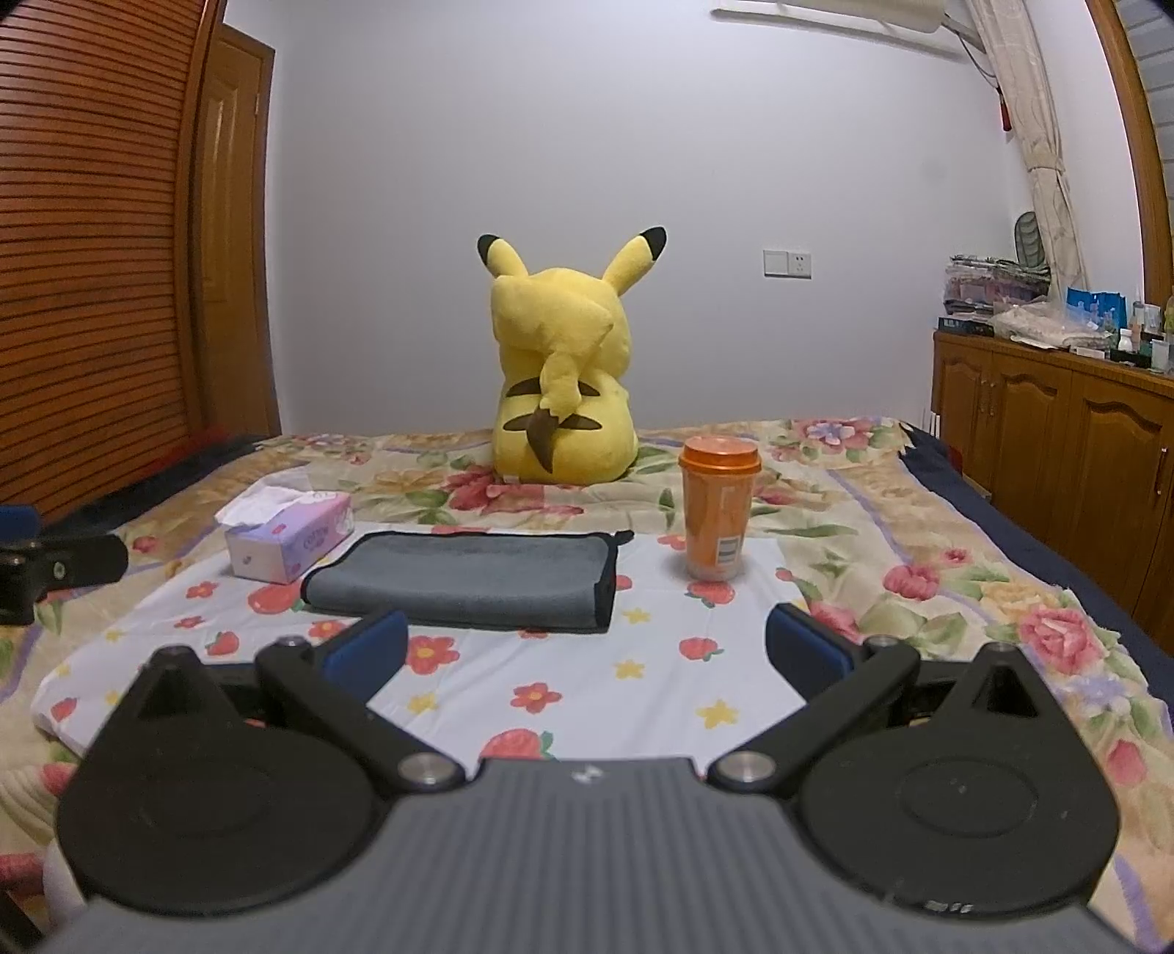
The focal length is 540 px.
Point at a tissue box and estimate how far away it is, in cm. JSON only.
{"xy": [275, 551], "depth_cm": 50.5}
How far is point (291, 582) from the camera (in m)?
0.522
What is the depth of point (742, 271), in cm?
168.4
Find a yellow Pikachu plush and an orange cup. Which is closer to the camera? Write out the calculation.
Yellow Pikachu plush: at (560, 323), depth ≈ 78.5 cm
Orange cup: at (719, 468), depth ≈ 49.1 cm
Comparison: 49.1 < 78.5
Answer: orange cup
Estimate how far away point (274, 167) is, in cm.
166.0
